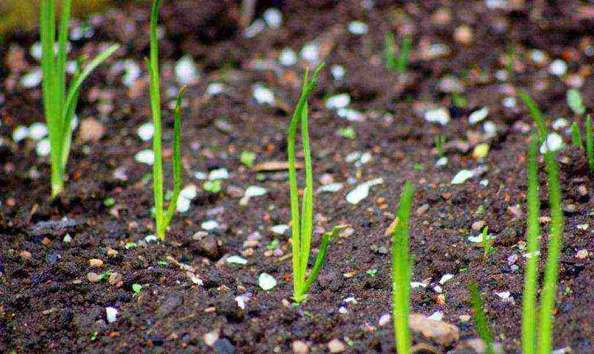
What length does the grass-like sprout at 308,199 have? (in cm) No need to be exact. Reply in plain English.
I'd guess 12 cm.
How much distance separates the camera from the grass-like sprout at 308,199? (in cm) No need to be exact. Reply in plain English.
Around 52 cm.
